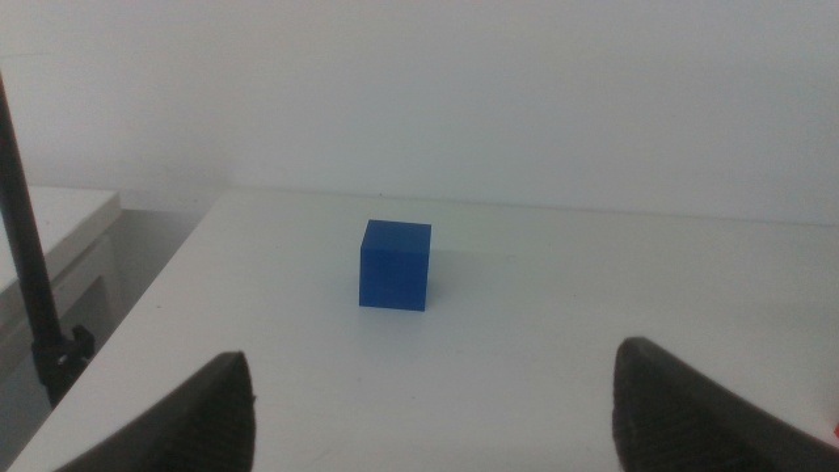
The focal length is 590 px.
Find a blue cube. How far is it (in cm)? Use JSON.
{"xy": [395, 264], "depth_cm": 44.1}
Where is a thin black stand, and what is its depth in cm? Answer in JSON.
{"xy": [33, 289], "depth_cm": 43.7}
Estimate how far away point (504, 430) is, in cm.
35.4
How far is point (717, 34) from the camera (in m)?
0.557
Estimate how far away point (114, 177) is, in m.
0.647
